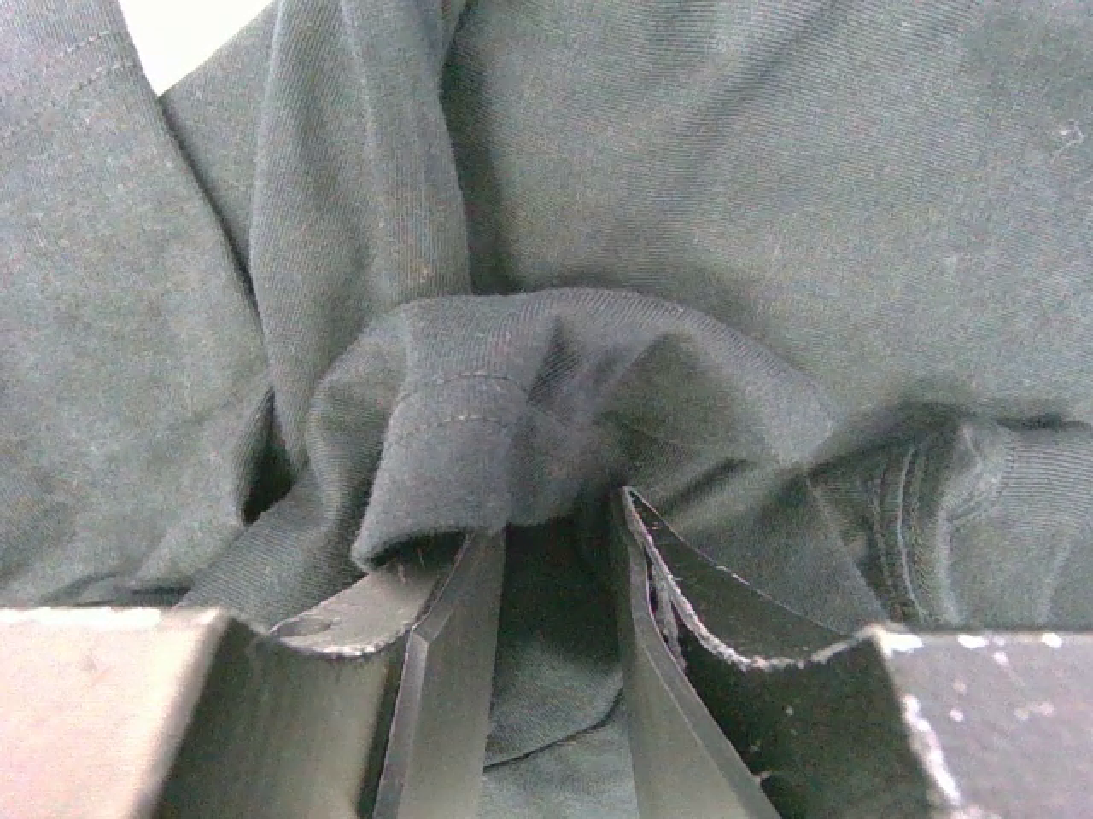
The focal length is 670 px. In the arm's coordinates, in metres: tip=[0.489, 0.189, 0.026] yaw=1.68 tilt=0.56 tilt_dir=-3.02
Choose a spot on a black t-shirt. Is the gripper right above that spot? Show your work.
Black t-shirt: at (733, 205)
Spot straight below the gripper: (553, 500)
Offset right in the image ≈ 0.035 m
Offset up in the image ≈ 0.063 m
Image right, in the arm's axes = (cos(yaw), sin(yaw)) = (cos(1.68), sin(1.68)) = (-0.109, 0.994)
Image up, in the arm's axes = (-sin(yaw), cos(yaw)) = (-0.994, -0.109)
Move = offset right · image right + offset up · image up = 0.035 · (-0.109, 0.994) + 0.063 · (-0.994, -0.109) = (-0.066, 0.028) m
Target = tip + move = (0.489, 0.189) + (-0.066, 0.028) = (0.423, 0.217) m
Length of the move = √((-0.066)² + 0.028²) = 0.072 m
Lined up (within 0.02 m)? 0.072 ≥ 0.02, so no
